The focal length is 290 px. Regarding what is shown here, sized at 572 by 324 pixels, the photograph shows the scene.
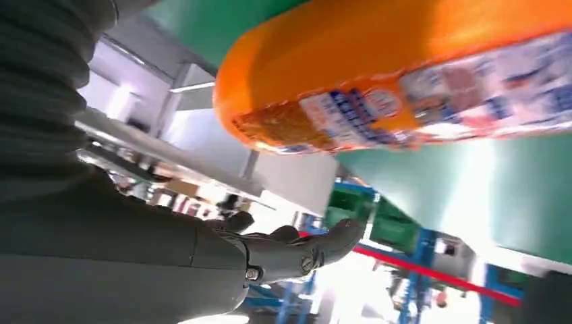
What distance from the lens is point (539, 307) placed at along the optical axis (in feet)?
2.455

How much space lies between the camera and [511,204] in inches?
13.44

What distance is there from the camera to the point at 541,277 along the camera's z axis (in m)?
0.789

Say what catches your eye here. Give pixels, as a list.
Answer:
- bottle (417,81)

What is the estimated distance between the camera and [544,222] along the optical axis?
0.369 m

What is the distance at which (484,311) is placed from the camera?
1925 mm
